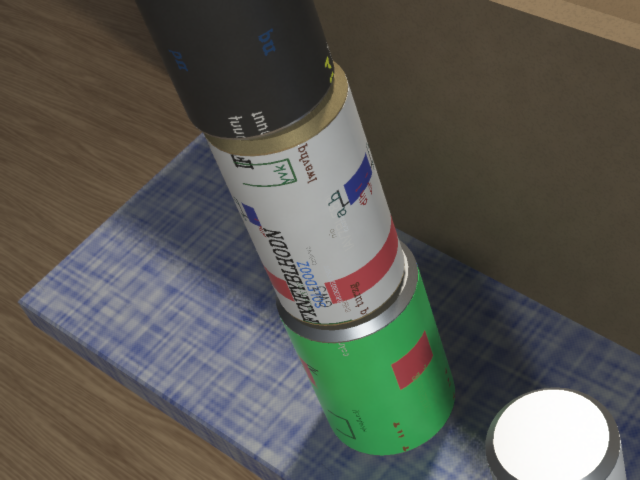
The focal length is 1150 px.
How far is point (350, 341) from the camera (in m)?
0.553
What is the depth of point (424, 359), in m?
0.588
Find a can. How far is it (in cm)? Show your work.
Position in the image: (380, 371)
Opposite edges: (312, 386), (437, 331)
Size in pixels = sqrt((437 - 312)^2 + (386 - 331)^2) = 137 px
Physical size: about 7.1 cm
Distance = focal length * physical size / size in pixels = 1150 * 7.1 / 137 = 59.6 cm
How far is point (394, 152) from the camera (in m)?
0.678
